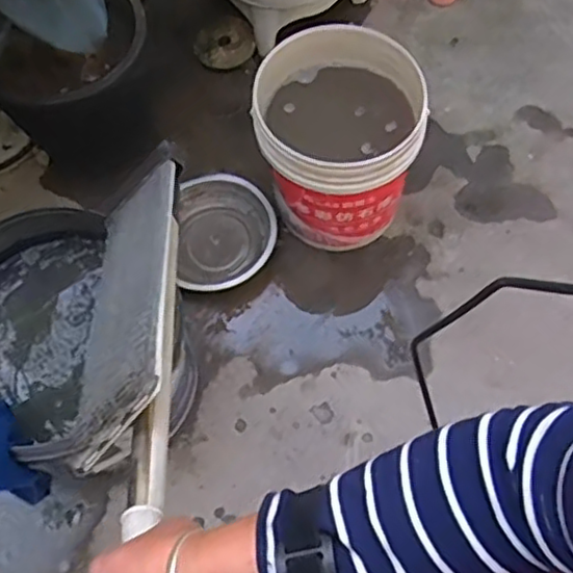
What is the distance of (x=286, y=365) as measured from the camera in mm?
1437

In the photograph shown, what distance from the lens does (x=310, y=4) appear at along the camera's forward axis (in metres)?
1.655

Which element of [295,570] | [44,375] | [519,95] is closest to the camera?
[295,570]

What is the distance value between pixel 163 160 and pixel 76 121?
3.153ft

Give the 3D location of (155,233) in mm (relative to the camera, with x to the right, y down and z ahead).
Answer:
(-138, -57, 750)

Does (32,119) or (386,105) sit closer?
(386,105)

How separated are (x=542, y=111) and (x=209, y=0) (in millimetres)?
898

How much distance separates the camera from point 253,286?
1.495 meters

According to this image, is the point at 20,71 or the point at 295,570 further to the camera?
the point at 20,71

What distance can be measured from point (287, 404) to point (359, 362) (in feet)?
0.594

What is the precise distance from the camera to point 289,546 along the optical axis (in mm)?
416

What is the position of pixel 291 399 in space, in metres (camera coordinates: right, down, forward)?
(0.011, 0.222, 1.407)

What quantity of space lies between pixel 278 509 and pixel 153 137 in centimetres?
148.4

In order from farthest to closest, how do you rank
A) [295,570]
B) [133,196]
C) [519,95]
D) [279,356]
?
[519,95], [279,356], [133,196], [295,570]

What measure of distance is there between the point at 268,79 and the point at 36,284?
52.8cm

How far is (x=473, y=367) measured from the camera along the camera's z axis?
1.456 m

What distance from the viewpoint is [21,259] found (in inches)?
46.09

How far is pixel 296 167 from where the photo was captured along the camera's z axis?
1.221 metres

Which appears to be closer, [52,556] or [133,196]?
[133,196]

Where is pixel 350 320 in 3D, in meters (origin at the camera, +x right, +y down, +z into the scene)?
(0.137, 0.072, 1.489)

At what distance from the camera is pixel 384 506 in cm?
40.4

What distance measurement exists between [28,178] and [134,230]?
898 millimetres

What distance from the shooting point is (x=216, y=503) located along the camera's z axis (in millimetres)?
1350
